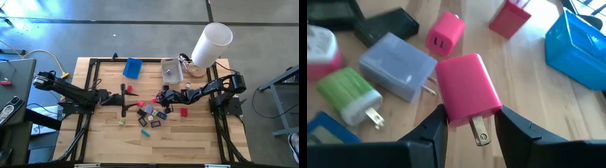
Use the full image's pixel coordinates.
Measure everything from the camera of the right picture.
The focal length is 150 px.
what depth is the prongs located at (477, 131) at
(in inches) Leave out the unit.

3.4

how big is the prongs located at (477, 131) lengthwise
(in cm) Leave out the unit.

1.7

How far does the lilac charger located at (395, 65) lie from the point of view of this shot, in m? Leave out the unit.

0.138

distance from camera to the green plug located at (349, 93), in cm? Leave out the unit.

11.0

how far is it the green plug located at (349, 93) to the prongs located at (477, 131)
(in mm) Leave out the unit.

97

